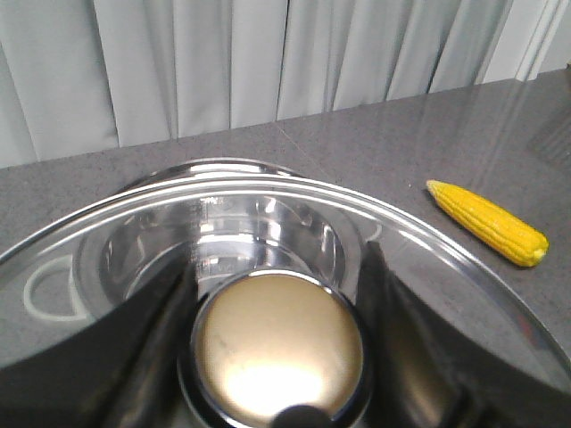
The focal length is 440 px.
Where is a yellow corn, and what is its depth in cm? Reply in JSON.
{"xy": [496, 226], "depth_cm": 56.3}
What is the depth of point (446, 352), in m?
0.078
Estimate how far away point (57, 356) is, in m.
0.072
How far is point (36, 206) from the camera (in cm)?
57.4
